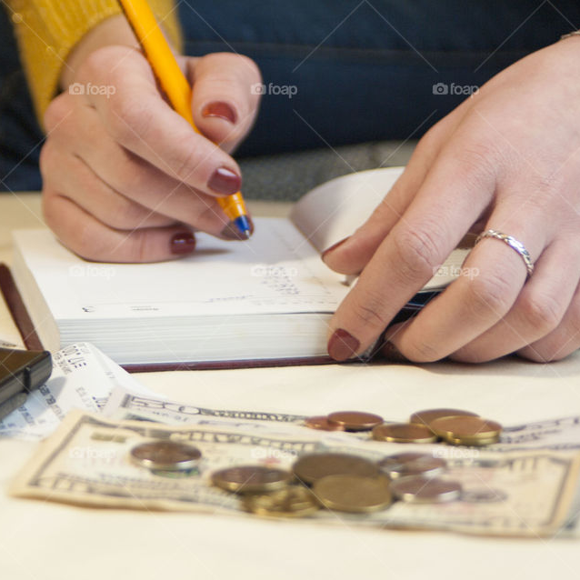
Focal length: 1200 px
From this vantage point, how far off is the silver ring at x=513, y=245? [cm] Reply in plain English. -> The silver ring at x=513, y=245 is at a depth of 39.8 cm.
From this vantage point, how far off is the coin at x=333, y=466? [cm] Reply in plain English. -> The coin at x=333, y=466 is at a depth of 31.3 cm.
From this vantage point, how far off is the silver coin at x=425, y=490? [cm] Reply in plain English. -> The silver coin at x=425, y=490 is at a depth of 30.2 cm.
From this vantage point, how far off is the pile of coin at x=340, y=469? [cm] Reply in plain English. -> The pile of coin at x=340, y=469 is at a depth of 31.1 cm.
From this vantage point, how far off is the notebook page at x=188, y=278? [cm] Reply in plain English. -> The notebook page at x=188, y=278 is at a depth of 48.3 cm.
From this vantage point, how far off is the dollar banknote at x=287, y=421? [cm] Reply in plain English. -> The dollar banknote at x=287, y=421 is at a depth of 35.2 cm.
